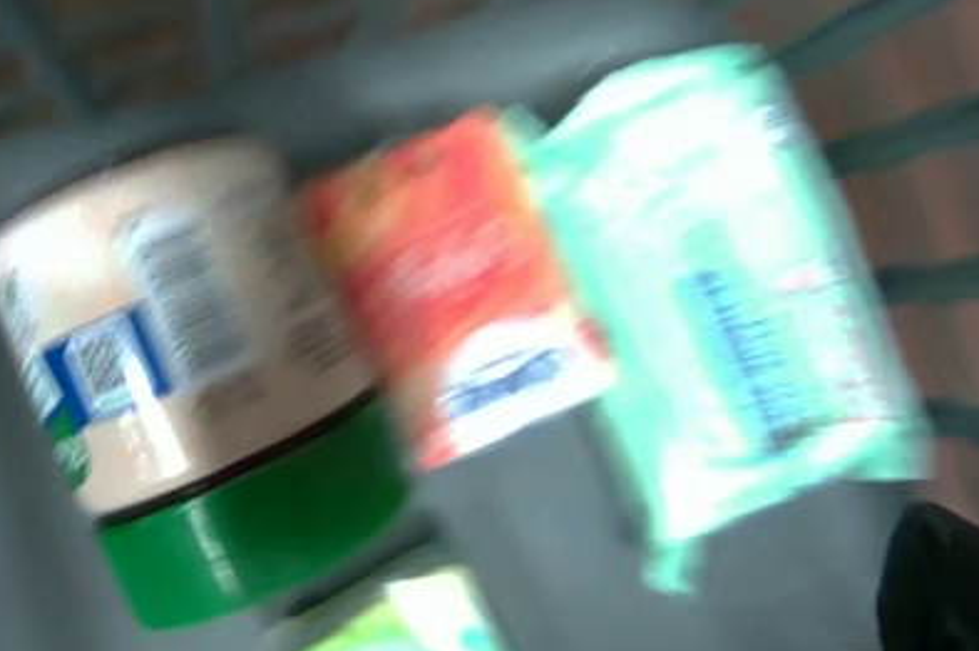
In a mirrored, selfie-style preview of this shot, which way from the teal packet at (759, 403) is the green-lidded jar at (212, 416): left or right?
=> right
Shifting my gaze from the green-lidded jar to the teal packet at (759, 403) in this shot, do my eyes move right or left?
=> right
